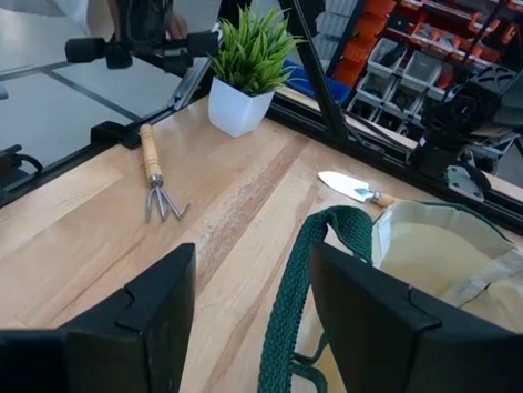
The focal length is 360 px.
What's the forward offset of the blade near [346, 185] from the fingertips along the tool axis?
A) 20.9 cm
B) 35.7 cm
B) 35.7 cm
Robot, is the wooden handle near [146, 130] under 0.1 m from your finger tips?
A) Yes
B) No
B) No
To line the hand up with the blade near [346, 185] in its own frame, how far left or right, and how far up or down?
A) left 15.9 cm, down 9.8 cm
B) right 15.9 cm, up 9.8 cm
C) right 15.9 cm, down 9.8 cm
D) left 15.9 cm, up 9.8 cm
C) right 15.9 cm, down 9.8 cm
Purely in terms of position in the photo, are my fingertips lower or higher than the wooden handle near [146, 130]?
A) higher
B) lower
B) lower
